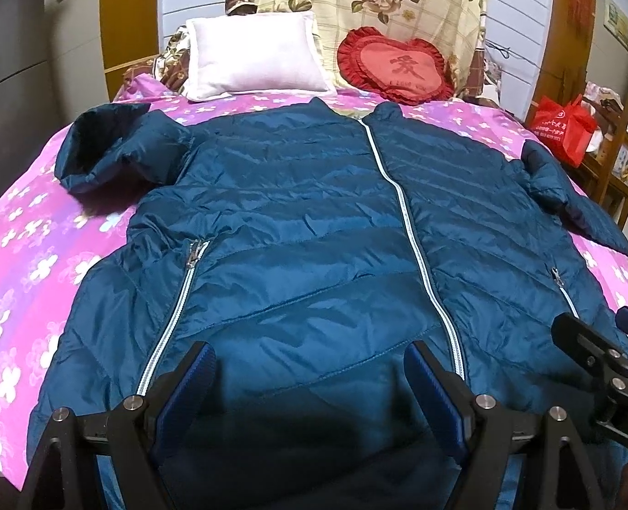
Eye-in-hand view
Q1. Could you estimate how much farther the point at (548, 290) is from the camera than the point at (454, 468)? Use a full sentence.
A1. Taking the point at (454, 468) as the reference, the point at (548, 290) is farther away by 0.099m.

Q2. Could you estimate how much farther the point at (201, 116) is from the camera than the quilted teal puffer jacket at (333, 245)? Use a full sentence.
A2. Taking the quilted teal puffer jacket at (333, 245) as the reference, the point at (201, 116) is farther away by 0.323m.

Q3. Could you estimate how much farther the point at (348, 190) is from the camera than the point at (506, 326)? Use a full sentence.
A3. Taking the point at (506, 326) as the reference, the point at (348, 190) is farther away by 0.102m.

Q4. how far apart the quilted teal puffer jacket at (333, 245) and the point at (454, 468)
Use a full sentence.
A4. The straight-line distance between the quilted teal puffer jacket at (333, 245) and the point at (454, 468) is 0.159m.

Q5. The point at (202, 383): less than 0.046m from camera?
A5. Nope.

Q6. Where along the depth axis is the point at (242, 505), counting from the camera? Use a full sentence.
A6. In camera coordinates, the point at (242, 505) has a depth of 0.084m.

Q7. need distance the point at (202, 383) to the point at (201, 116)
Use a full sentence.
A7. Measured point to point, the point at (202, 383) and the point at (201, 116) are 0.580m apart.

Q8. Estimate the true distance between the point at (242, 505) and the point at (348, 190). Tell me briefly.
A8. Straight-line distance, the point at (242, 505) to the point at (348, 190): 0.265m.

